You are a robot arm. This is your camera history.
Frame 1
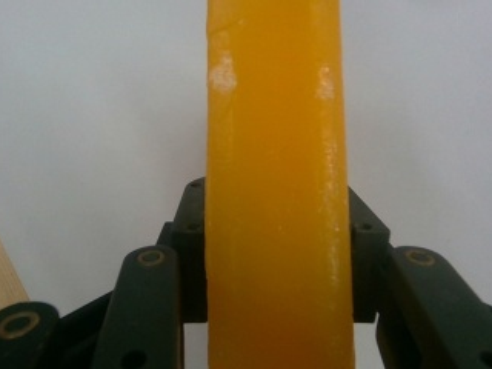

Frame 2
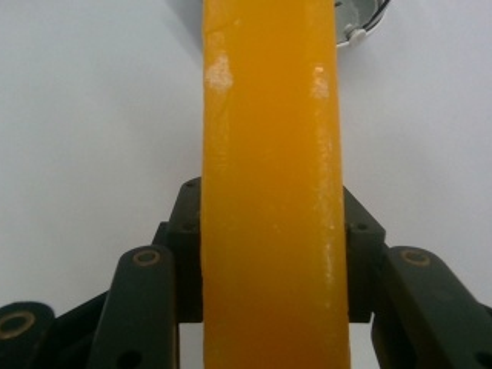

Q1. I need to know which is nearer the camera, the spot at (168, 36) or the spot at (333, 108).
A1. The spot at (333, 108).

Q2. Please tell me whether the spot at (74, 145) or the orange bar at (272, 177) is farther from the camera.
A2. The spot at (74, 145).

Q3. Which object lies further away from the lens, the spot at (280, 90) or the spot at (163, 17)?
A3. The spot at (163, 17).

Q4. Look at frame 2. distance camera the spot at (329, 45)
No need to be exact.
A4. About 7 cm.

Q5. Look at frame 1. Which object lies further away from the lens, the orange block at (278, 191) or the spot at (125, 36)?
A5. The spot at (125, 36).

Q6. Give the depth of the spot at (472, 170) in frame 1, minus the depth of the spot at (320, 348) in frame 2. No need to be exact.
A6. 10 cm.

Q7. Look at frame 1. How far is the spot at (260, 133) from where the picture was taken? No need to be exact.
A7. About 7 cm.

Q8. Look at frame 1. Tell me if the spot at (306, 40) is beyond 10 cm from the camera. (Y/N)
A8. N.

